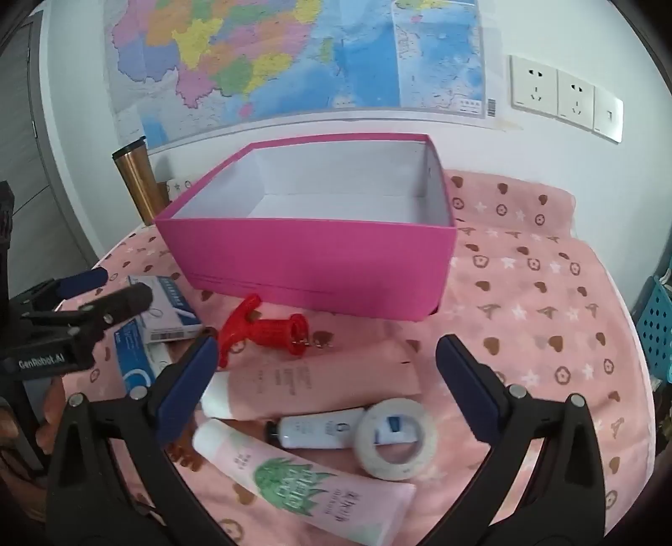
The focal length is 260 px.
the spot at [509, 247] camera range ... 11.1 inches
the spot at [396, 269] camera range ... 7.4 inches
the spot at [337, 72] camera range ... 12.5 inches
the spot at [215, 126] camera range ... 17.3 inches
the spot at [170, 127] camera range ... 18.4 inches
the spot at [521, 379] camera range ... 6.1 inches
